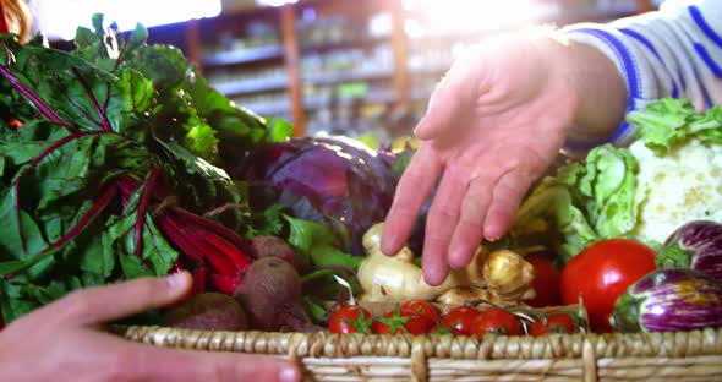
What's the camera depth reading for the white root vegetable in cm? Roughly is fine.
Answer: 73
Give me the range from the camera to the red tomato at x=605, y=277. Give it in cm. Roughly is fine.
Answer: 69
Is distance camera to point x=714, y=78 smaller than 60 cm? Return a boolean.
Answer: False
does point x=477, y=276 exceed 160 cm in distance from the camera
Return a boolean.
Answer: False
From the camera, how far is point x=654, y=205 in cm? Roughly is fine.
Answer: 77
